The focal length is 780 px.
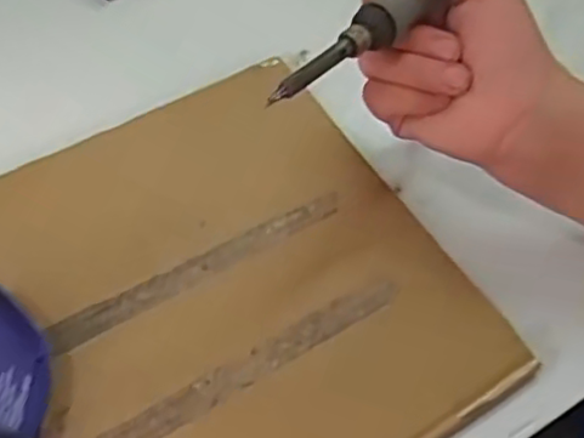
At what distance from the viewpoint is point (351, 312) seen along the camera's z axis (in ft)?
1.259

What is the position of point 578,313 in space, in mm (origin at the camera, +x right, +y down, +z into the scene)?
(144, 47, 399)

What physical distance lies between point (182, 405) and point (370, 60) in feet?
0.596

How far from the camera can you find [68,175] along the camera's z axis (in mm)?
394

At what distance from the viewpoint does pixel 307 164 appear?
418 mm

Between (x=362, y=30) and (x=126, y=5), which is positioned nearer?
(x=362, y=30)

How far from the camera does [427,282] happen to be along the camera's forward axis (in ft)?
1.303

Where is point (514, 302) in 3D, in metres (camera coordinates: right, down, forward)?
(0.112, 0.042, 0.399)

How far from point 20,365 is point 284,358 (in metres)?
0.119

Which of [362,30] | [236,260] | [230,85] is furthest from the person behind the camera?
[230,85]

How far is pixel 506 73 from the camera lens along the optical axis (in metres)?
0.356

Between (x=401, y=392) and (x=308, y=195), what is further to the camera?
(x=308, y=195)

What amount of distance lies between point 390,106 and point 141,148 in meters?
0.130

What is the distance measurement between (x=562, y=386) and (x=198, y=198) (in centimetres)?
20.0

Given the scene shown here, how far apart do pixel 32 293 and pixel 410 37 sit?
0.713 ft

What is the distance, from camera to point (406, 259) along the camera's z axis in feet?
1.315

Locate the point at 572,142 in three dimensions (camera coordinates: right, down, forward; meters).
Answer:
(0.132, -0.036, 0.371)

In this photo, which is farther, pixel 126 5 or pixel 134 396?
pixel 126 5

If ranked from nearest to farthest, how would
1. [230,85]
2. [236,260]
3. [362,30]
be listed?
[362,30] < [236,260] < [230,85]

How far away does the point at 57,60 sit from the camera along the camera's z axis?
18.17 inches

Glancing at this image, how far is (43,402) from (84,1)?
25.6cm

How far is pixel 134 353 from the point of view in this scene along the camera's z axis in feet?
1.167

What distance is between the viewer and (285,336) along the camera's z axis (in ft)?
1.221
